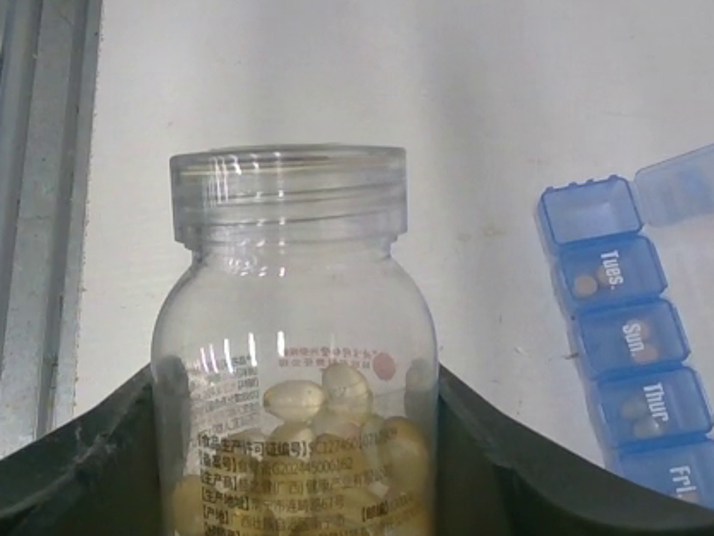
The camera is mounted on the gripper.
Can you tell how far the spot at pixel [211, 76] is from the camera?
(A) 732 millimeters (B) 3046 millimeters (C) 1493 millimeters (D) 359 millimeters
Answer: D
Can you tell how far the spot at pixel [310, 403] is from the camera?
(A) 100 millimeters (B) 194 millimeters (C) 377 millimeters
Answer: A
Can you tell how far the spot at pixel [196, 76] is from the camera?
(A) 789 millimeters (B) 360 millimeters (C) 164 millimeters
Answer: B
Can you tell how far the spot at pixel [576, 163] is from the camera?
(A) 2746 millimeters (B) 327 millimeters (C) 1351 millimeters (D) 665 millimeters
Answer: B
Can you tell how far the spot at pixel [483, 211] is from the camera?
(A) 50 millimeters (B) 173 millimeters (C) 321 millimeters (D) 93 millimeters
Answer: C
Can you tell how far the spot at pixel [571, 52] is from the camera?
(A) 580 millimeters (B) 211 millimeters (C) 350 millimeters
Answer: C
